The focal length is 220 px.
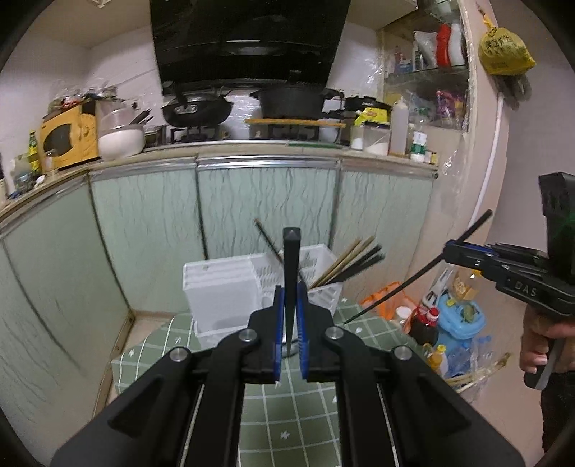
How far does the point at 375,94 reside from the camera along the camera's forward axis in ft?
3.453

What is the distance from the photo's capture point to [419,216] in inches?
31.82

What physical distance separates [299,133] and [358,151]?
315 millimetres

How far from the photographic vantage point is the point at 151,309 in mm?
848

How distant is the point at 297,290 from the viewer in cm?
11.1

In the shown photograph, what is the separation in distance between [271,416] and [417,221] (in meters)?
0.871

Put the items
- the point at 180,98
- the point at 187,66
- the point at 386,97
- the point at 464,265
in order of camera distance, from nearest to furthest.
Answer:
the point at 464,265 < the point at 180,98 < the point at 187,66 < the point at 386,97

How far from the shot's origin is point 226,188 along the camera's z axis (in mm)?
663

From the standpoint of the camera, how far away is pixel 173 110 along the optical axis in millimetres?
661

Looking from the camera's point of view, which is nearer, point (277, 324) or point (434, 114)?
point (277, 324)

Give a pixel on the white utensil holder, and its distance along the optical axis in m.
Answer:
(220, 287), 0.290 m

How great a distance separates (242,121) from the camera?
3.507ft

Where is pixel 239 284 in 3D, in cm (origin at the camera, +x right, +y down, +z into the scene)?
(-6.7, 6.2, 29.7)

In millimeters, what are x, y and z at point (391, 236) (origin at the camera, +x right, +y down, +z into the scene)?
(416, -13, 827)

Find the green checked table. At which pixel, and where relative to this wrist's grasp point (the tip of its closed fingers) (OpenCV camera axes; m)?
(298,406), offset (0.017, 0.240, 0.157)

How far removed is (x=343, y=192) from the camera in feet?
2.332

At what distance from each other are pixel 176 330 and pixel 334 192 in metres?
0.611

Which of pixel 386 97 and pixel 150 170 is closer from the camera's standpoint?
pixel 150 170

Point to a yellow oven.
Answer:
(68, 138)

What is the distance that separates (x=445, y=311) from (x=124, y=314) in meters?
1.433

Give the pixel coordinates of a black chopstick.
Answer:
[291, 251]
